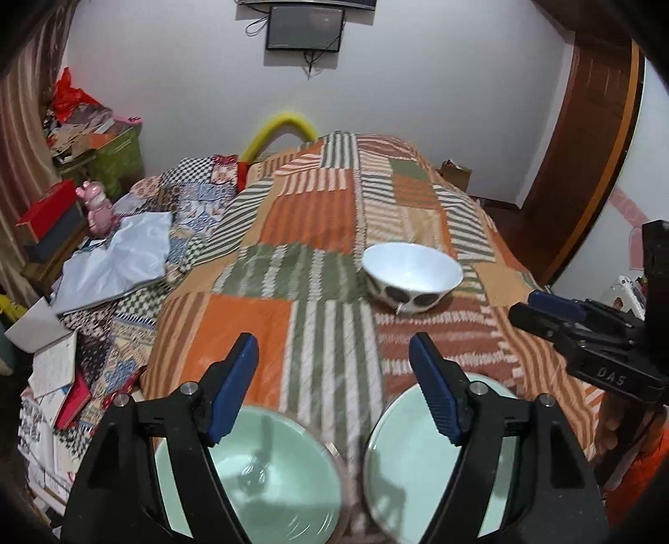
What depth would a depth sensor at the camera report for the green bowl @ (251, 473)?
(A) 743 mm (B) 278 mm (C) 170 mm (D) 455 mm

C

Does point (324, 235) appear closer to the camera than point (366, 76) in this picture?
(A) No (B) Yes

B

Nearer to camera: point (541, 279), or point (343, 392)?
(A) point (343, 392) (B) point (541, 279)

A

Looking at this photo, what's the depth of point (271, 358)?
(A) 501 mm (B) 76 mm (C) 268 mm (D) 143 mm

C

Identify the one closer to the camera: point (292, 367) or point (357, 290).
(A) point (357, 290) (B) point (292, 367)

B

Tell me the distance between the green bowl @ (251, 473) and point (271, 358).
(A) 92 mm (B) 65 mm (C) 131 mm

C

